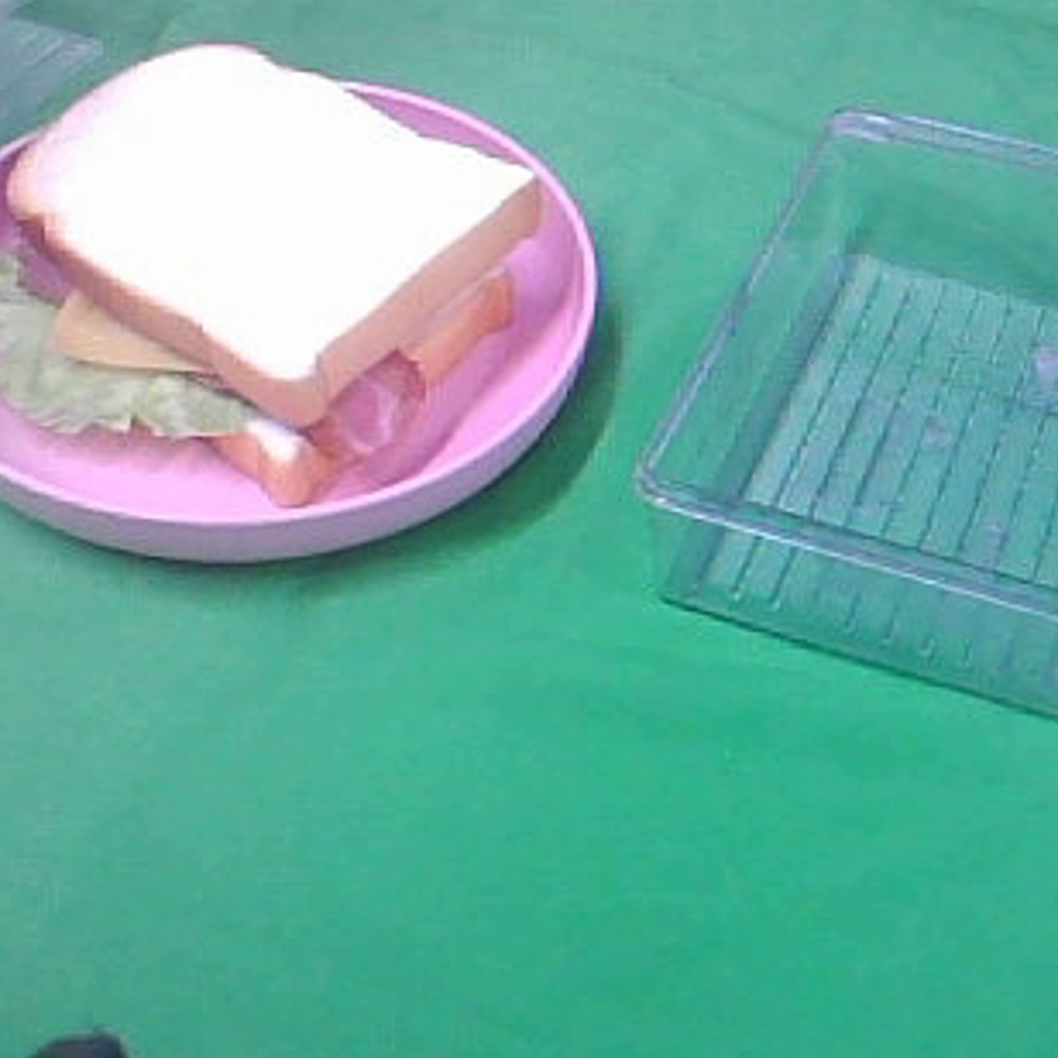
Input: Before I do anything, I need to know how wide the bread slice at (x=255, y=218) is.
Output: 13 cm
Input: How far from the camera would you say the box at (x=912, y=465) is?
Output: 51 cm
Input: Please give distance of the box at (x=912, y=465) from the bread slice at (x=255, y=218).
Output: 20 cm
